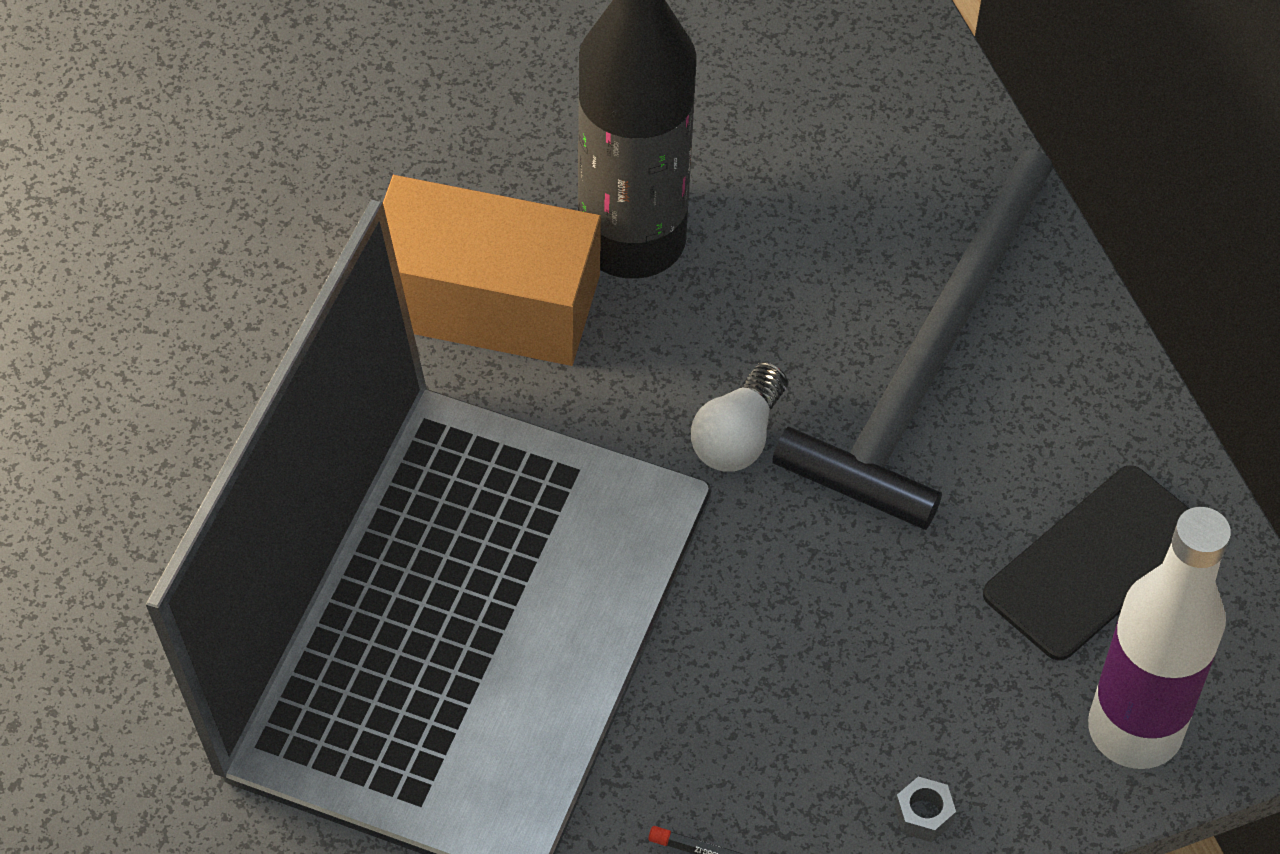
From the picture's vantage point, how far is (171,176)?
6.693 ft

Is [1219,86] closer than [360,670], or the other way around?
[360,670]

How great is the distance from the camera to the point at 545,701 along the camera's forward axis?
1797mm

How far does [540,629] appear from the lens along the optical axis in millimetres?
1826

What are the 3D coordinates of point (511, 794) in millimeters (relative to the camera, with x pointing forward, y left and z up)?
(1760, 78, -224)

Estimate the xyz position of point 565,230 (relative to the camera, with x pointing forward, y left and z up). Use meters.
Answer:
(1.934, 0.050, 0.131)

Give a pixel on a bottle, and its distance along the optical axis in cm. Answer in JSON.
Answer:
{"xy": [1163, 648], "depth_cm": 167.7}

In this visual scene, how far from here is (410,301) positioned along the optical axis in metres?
1.936

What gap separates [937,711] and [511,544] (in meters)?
0.292

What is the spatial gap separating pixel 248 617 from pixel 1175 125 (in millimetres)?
992

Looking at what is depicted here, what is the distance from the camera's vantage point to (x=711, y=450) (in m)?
1.878

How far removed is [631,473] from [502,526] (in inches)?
3.68

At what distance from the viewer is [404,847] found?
1750mm

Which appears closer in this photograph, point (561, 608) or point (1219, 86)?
point (561, 608)

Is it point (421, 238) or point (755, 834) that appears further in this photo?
point (421, 238)

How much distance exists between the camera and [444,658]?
1.811 meters

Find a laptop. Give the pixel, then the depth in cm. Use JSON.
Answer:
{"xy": [414, 589], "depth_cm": 183.9}

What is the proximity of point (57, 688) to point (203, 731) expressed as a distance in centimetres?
13.6

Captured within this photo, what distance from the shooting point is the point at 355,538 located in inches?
73.25
